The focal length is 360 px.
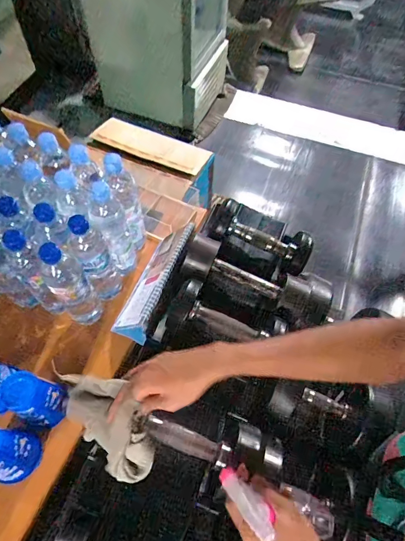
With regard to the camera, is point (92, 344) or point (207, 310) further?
point (92, 344)

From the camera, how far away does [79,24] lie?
1.76 meters

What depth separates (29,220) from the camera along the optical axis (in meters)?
0.65

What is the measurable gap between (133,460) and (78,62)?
207.8cm

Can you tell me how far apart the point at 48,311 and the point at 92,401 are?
332 mm

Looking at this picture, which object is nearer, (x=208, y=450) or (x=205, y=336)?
(x=208, y=450)

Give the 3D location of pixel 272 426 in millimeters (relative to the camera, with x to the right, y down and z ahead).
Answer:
(155, 343, 770)

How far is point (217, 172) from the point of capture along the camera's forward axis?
2103 millimetres

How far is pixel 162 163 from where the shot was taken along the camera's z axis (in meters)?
1.05

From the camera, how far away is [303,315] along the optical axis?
2.230 ft

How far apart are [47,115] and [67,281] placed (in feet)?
6.71

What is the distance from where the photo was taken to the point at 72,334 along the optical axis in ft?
2.46

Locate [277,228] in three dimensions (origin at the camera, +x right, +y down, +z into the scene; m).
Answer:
(0.164, -0.090, 0.796)

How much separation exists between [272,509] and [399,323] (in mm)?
268

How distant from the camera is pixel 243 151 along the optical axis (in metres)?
2.07

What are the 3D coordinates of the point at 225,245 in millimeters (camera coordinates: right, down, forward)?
(49, -51, 762)

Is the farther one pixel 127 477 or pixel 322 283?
pixel 322 283

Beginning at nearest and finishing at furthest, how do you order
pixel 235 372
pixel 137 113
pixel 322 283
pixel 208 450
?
pixel 235 372 < pixel 208 450 < pixel 322 283 < pixel 137 113

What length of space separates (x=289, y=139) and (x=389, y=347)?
1940 mm

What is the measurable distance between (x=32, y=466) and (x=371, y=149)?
7.161ft

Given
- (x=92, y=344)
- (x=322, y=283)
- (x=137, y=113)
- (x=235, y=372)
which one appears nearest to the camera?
(x=235, y=372)

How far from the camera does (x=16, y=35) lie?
1.86 meters

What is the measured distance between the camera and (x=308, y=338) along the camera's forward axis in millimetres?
454
